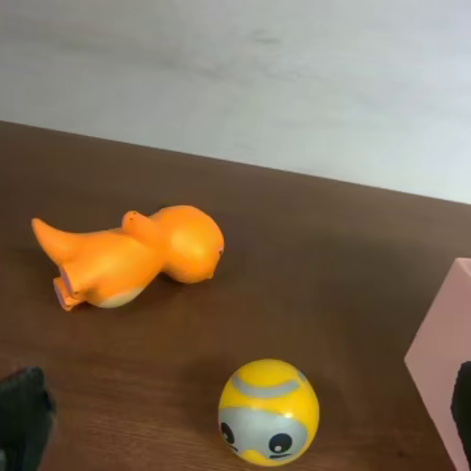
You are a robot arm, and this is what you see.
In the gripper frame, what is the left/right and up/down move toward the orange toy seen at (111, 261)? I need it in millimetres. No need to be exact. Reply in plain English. The alignment correction needed for the orange toy seen at (111, 261) in the tool frame is 104 millimeters left and 78 millimeters down.
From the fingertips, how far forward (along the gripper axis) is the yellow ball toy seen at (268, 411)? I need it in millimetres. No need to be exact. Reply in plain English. Along where the gripper points, the separation between its tips and the yellow ball toy seen at (268, 411) is 90 millimeters.
